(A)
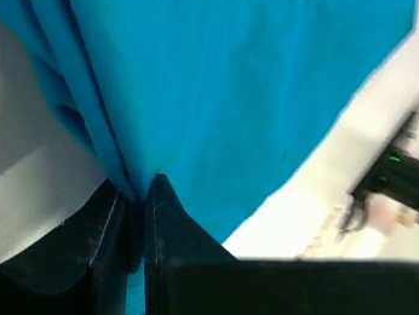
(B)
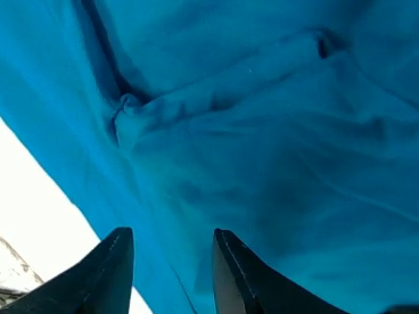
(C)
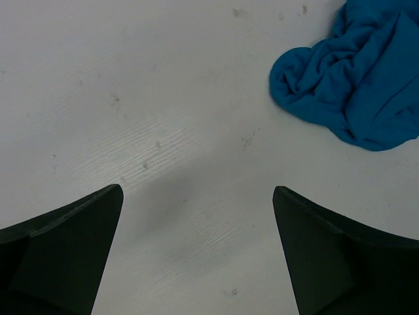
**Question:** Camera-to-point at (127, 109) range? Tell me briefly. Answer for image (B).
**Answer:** Depth: 14.7cm.

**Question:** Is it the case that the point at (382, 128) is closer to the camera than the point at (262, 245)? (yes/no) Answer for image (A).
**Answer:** No.

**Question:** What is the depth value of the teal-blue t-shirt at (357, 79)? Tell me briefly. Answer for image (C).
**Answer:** 30.6cm.

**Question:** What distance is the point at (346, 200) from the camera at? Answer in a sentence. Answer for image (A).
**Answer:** That's 58.6cm.

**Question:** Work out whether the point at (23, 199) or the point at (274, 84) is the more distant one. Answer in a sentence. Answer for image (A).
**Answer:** The point at (274, 84) is further.

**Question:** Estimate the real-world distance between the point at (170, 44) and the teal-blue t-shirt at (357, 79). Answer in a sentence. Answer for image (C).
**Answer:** My estimate is 23.1cm.

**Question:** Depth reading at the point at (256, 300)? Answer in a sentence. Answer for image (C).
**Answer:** I'd say 32.0cm.

